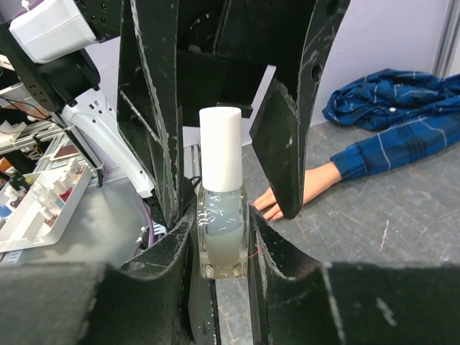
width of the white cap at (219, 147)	15 millimetres.
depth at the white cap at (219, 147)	103 millimetres.
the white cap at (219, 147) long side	32 millimetres.
